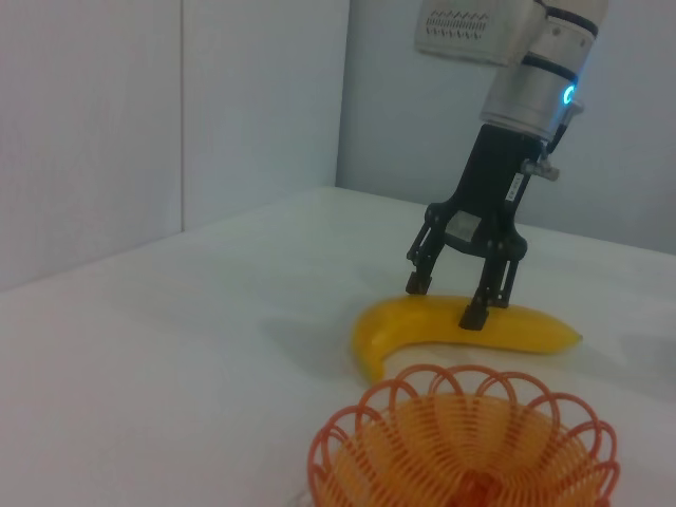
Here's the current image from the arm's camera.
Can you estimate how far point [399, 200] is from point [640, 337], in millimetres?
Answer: about 494 mm
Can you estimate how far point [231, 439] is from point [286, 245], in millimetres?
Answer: about 360 mm
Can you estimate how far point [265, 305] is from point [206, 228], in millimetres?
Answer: about 219 mm
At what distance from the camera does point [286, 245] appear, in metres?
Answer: about 0.714 m
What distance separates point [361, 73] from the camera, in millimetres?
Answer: about 982 mm
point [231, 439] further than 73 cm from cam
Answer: no
